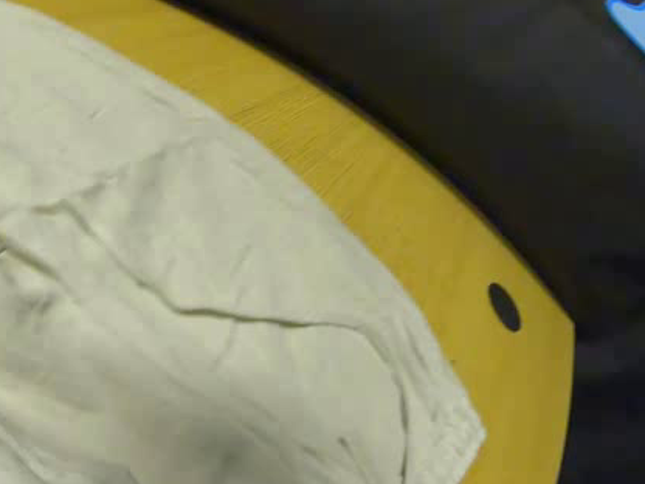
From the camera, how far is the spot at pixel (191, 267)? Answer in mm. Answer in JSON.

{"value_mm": 268}

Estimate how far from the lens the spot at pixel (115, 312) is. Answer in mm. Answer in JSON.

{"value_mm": 216}

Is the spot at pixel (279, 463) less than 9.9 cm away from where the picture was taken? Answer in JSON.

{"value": false}

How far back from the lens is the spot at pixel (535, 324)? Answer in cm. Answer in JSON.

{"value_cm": 50.5}

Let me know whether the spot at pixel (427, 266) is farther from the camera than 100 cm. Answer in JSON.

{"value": false}

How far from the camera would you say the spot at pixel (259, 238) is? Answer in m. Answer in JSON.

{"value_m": 0.314}

